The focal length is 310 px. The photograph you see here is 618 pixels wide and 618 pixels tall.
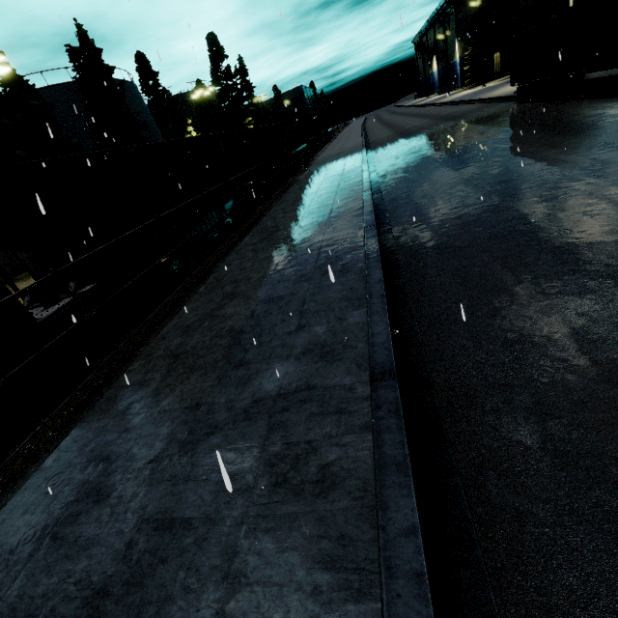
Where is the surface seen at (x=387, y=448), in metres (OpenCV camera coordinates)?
(0.77, 1.36, 3.02)

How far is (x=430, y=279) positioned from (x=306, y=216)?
7.72 meters

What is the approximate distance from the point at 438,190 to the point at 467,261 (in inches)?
219

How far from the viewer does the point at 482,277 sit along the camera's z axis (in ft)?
17.7

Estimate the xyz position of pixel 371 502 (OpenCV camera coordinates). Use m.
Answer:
(0.54, 1.68, 2.68)

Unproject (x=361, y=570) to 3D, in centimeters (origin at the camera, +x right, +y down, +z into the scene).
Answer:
(39, 195, 231)

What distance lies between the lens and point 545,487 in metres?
2.58

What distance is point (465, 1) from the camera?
5728 cm

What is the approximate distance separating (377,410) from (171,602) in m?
2.45

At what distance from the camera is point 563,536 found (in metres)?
2.30

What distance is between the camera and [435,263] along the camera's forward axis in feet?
20.9

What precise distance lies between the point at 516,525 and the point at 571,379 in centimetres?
173

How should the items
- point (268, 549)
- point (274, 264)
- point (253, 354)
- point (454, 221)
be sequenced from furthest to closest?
1. point (274, 264)
2. point (454, 221)
3. point (253, 354)
4. point (268, 549)

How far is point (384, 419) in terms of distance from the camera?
3.30 meters

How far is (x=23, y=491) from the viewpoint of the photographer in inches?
168

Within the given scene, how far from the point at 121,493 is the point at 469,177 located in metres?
12.4

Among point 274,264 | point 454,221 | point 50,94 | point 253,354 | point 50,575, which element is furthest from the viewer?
point 50,94

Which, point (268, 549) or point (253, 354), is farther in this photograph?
point (253, 354)

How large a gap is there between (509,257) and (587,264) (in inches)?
43.9

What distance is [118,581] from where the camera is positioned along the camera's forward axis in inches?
111

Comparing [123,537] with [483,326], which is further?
[483,326]

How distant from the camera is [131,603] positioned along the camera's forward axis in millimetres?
2633

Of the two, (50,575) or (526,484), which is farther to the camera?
(50,575)
